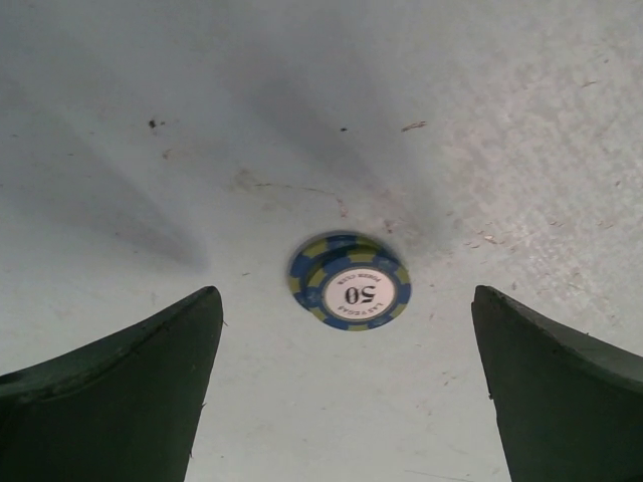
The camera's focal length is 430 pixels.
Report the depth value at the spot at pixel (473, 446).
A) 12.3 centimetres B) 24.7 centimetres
B
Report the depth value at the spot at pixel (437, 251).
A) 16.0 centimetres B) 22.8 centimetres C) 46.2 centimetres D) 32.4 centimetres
A
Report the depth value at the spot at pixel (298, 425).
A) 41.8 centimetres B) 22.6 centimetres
B
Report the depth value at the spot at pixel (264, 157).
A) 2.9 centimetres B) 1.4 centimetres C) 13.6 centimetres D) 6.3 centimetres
C
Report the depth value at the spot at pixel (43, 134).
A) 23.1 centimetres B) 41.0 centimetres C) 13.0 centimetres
C
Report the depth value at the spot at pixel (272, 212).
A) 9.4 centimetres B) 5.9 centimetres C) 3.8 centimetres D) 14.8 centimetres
D
